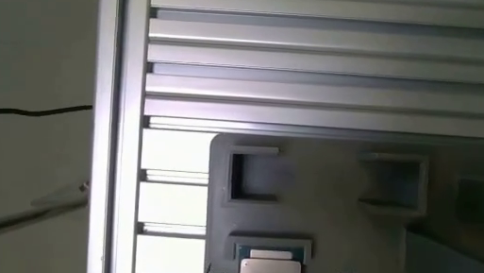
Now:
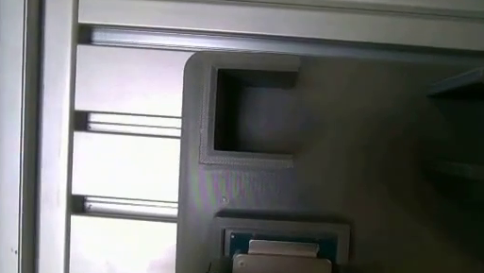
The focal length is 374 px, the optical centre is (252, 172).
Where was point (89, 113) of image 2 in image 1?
[147, 170]
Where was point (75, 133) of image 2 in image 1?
[141, 183]
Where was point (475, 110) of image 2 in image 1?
[389, 168]
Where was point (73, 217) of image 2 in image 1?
[138, 236]
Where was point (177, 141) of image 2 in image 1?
[205, 188]
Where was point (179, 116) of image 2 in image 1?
[206, 172]
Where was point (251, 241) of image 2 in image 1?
[251, 250]
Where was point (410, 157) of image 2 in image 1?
[350, 198]
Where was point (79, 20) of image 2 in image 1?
[144, 113]
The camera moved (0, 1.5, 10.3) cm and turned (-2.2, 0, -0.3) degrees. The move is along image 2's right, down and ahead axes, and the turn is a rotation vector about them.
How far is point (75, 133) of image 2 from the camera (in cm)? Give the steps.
In image 1: (141, 183)
Lens distortion: small
With the camera's turn undone = (141, 183) rotated by (2.2, 0, 0.3) degrees = (141, 168)
Parallax in x = 141 - 75 = 66 px
Pixels from centre = 141 - 252 = -111 px
Depth = (focal length · move right - pixels from centre · move ahead) / parallax = (374 · 0 - (-111) · 10.3) / 66 = (0 - (-1143.3)) / 66 = 1143.3 / 66 = 17.3 cm
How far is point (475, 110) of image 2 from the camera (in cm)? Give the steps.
In image 1: (389, 168)
Lens distortion: small
With the camera's turn undone = (389, 168) rotated by (2.2, 0, 0.3) degrees = (389, 154)
Parallax in x = 389 - 475 = -86 px
Pixels from centre = 389 - 252 = 137 px
Depth = (focal length · move right - pixels from centre · move ahead) / parallax = (374 · 0 - 137 · 10.3) / (-86) = (0 - 1411.1) / (-86) = -1411.1 / (-86) = 16.4 cm
